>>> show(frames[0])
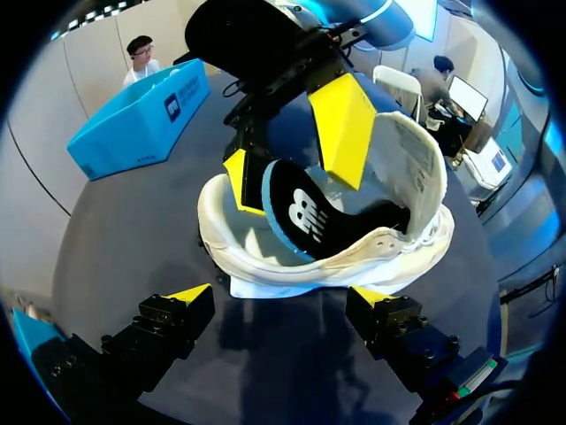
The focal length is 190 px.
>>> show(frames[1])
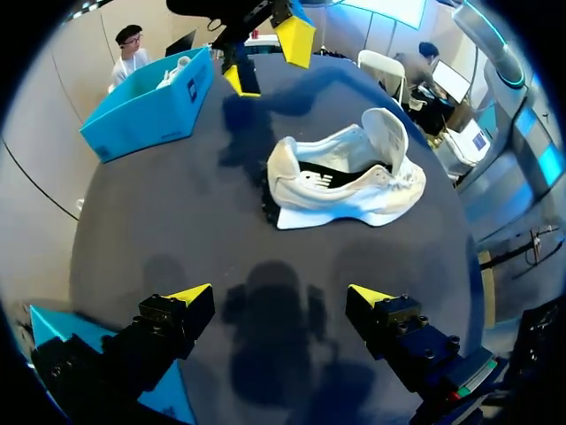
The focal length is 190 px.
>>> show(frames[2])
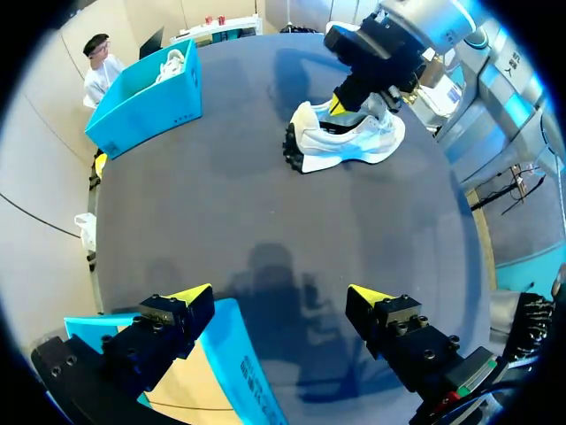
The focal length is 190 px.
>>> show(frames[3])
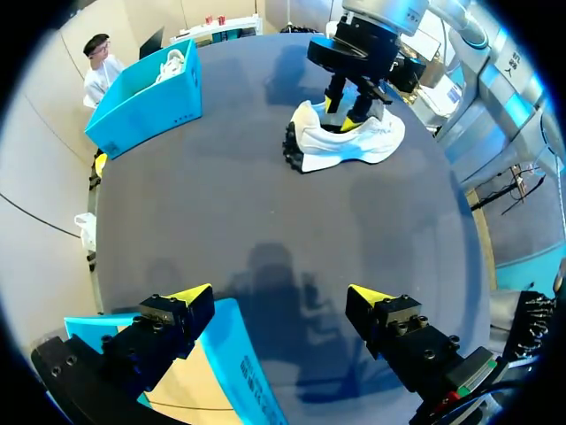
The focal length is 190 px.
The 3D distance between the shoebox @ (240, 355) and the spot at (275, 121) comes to 17.0 in.
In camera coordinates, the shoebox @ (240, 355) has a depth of 7.0 in.
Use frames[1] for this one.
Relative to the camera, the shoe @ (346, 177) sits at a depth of 10.5 in.
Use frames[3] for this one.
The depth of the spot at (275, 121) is 14.9 in.
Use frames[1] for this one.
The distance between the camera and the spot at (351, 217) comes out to 11.2 in.
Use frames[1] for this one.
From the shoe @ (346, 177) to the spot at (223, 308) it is 10.1 in.
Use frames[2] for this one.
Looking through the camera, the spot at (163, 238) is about 11.5 in away.
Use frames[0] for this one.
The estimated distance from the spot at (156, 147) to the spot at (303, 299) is 13.9 in.
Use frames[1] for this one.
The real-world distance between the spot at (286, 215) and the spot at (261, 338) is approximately 6.7 in.
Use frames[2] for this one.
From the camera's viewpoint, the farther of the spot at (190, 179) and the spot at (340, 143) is the spot at (190, 179).
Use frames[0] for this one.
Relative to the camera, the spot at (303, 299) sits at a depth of 7.2 in.
